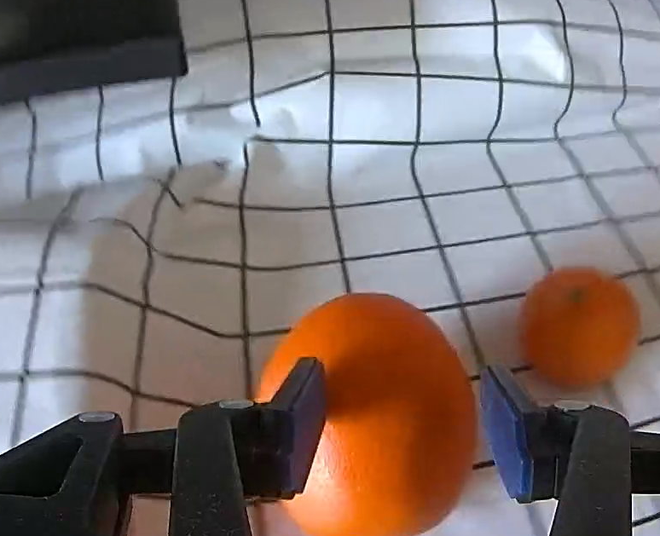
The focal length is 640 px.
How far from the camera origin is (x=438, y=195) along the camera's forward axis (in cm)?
33.4

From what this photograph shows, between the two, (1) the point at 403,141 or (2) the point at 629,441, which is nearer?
(2) the point at 629,441

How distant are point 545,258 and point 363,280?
0.289 ft

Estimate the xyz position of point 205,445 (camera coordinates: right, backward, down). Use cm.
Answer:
(-1.9, -9.0, 2.6)

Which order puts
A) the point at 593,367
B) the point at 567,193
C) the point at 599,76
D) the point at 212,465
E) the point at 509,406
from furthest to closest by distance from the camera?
the point at 599,76 → the point at 567,193 → the point at 593,367 → the point at 509,406 → the point at 212,465

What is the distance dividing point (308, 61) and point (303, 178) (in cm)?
6.9

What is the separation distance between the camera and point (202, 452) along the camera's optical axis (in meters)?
0.088

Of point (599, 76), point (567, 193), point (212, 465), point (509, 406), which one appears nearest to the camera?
point (212, 465)

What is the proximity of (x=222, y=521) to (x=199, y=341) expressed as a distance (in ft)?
0.637

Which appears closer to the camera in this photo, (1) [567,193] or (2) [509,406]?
(2) [509,406]

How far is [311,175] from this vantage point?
1.108 feet

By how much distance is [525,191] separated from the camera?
331 millimetres

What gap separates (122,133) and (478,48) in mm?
209

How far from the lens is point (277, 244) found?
0.311 meters

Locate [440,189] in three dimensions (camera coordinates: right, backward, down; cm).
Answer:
(5.9, -33.7, -4.2)

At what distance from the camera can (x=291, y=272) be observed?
11.82 inches

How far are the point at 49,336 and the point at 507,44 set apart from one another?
28.4 centimetres

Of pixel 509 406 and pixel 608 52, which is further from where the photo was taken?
pixel 608 52

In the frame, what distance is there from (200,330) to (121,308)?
0.120ft

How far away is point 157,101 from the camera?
0.342m

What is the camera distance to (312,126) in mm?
337

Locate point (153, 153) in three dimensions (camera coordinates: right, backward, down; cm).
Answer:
(-9.8, -33.9, -6.1)

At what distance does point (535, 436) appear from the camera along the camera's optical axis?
100 mm
